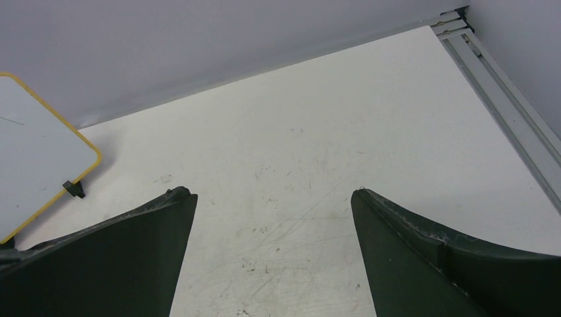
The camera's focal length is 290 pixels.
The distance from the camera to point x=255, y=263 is 36.9 centimeters.
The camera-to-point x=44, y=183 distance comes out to 51.7 centimeters.
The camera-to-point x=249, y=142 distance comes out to 49.0 centimeters.
